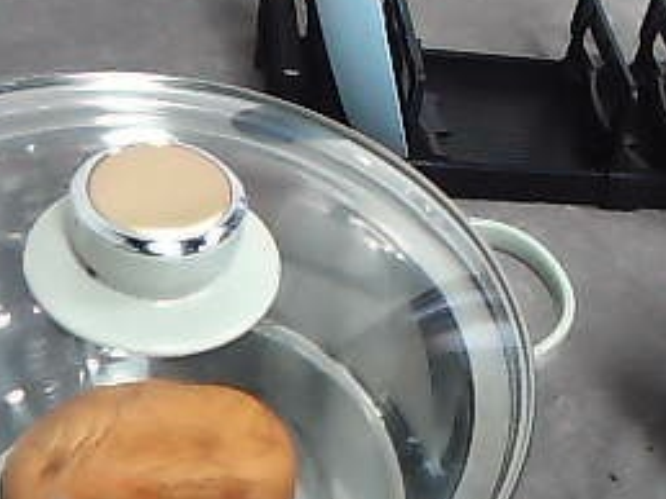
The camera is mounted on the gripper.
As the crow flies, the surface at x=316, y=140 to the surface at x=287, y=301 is 3 inches.
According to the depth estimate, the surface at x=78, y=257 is 13 inches from the camera.
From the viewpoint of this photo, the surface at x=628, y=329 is 24 inches away.
